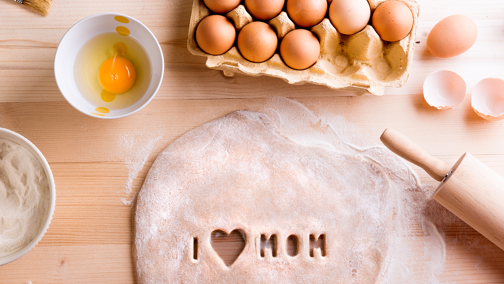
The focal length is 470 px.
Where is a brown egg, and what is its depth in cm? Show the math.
Position in the image: (452, 36)
Edge pixels: (427, 48), (475, 24)
Span in pixels = √((475 − 427)² + (48 − 24)²) = 54 px
Real span ≈ 6.1 cm
Depth = focal length × real span / span in pixels = 470 × 6.1 / 54 = 53.1 cm
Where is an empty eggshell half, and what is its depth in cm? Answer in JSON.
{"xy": [493, 99], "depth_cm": 55.3}
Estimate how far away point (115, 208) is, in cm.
54.0
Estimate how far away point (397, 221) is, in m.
0.547
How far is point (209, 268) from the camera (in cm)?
52.6
